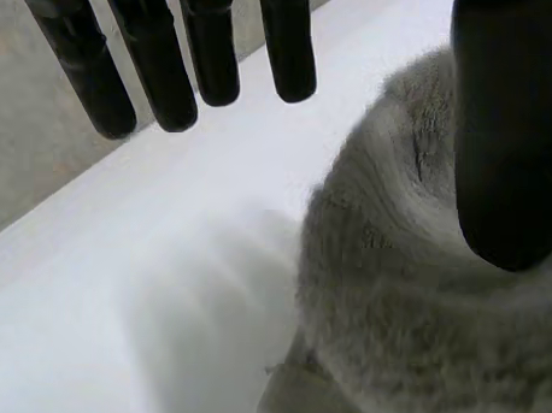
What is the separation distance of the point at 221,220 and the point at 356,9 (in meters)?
0.355

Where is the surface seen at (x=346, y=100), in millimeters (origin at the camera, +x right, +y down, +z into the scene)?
(55, -83, 368)

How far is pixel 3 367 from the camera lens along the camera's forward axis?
29.1 cm

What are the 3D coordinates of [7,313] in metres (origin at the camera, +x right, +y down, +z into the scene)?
(-0.193, 0.077, 0.345)

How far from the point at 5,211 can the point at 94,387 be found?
344 millimetres

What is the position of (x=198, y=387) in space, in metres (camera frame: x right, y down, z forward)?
(-0.034, 0.079, 0.208)

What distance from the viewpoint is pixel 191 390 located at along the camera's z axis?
209 mm

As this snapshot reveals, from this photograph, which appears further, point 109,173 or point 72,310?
point 109,173

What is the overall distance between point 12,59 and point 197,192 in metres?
0.269

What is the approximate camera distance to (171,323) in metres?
0.250

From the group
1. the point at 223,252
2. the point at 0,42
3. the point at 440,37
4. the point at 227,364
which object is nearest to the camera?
the point at 227,364

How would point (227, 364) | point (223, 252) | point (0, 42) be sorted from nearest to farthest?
point (227, 364) → point (223, 252) → point (0, 42)

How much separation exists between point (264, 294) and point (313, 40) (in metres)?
0.367

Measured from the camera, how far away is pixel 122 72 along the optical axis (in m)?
0.524

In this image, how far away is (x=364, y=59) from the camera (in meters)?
0.416

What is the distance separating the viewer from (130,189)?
1.390 ft

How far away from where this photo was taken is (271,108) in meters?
0.424

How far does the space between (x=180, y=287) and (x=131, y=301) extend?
0.111 feet

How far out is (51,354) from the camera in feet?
0.916

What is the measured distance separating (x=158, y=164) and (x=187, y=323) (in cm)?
22.9

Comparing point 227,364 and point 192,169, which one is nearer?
point 227,364

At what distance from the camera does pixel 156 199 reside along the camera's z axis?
38.3 centimetres

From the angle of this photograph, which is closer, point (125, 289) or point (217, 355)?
point (217, 355)
